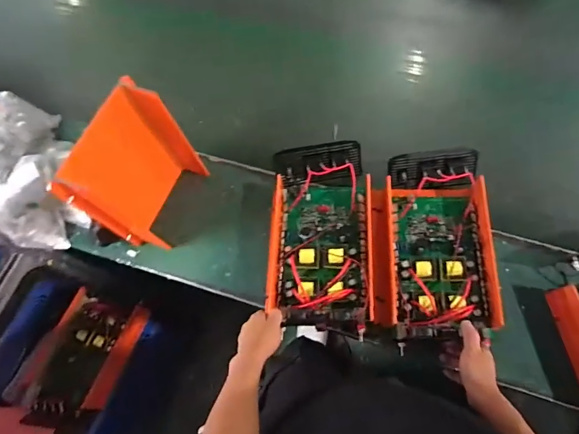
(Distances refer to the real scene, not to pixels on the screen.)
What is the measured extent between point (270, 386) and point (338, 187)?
43.4 centimetres

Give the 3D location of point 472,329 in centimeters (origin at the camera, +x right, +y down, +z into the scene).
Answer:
(30.6, 18.6, 64.7)

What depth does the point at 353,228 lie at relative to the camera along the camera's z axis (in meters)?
0.819

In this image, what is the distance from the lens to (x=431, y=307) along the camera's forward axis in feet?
2.293

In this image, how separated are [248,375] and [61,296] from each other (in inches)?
43.64

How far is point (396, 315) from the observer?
2.364 feet

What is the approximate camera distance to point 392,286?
73.9 cm

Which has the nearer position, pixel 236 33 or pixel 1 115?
pixel 1 115

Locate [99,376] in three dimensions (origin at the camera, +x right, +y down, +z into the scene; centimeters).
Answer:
(-50.8, 43.3, 114.2)

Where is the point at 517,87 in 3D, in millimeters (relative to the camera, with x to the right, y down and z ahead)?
(846, -479, 1417)

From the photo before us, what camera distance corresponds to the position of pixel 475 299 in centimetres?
71.5

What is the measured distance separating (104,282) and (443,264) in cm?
100.5

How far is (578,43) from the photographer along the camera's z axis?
1.189 metres

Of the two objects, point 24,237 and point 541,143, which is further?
point 541,143

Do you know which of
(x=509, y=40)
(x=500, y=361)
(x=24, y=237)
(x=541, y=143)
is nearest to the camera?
(x=500, y=361)

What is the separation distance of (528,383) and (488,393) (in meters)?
0.194

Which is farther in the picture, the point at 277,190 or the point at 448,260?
the point at 277,190

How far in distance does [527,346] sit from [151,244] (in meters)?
0.776

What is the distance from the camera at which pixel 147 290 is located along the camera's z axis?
142.0cm

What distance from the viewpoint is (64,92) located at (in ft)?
7.750

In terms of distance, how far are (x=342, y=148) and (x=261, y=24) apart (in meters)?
0.538

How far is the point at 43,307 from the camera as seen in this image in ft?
4.571

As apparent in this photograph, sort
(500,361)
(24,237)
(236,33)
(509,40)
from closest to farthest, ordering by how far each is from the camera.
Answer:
(500,361) < (24,237) < (236,33) < (509,40)
